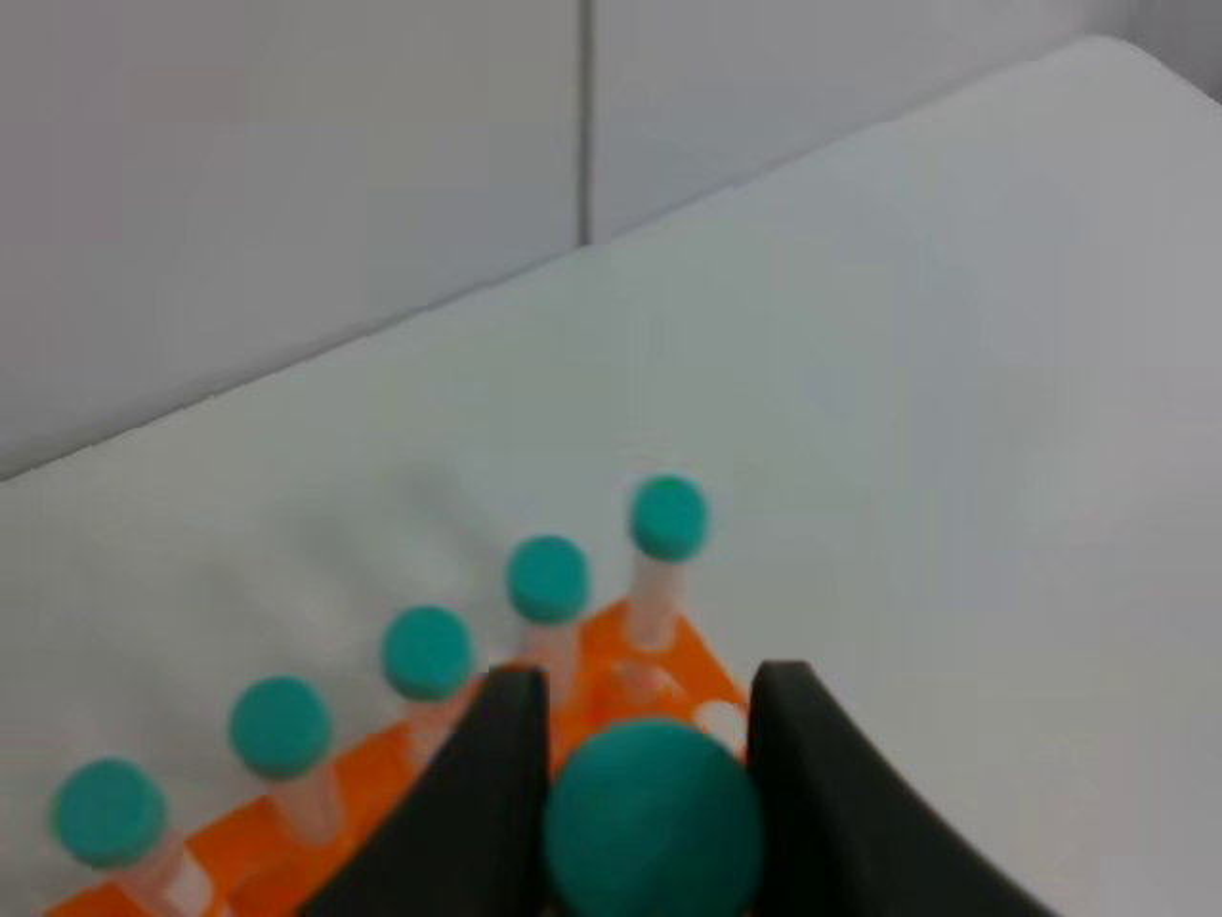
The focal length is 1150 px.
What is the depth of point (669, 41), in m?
0.45
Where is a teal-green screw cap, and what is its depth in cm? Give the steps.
Position in the image: (277, 721)
Edge pixels: (250, 688), (310, 768)
Apparent size = sqrt((310 - 250)^2 + (768 - 688)^2) = 100 px
Real size ≈ 2.4 cm
Depth = focal length * real size / apparent size = 1150 * 2.4 / 100 = 27.6 cm
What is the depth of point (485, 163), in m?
0.45
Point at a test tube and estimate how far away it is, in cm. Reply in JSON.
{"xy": [111, 812], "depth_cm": 26.2}
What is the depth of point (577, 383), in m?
0.45
